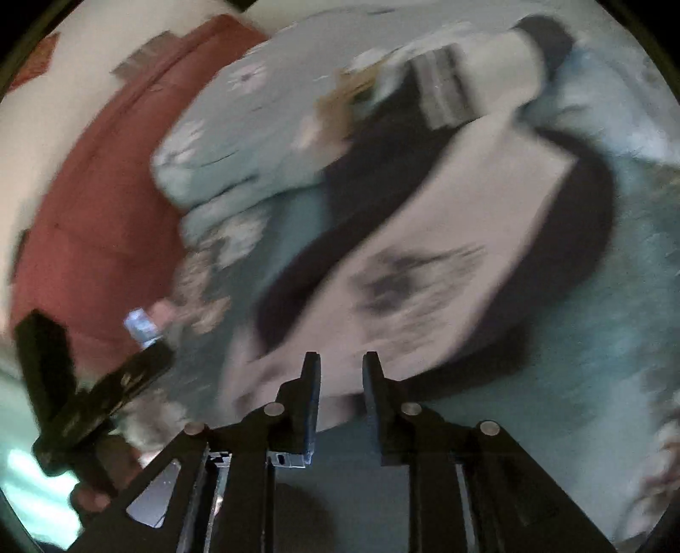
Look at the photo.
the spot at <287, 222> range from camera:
46.5cm
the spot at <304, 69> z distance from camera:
60.2cm
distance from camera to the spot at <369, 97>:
29.5cm
